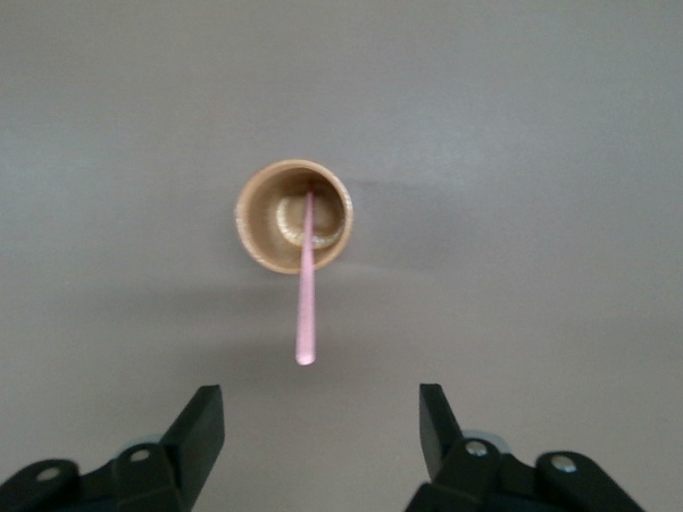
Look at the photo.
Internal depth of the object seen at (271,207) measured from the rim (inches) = 5
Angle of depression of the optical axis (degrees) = 84
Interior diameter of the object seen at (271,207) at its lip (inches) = 3
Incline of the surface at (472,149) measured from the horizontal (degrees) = 0
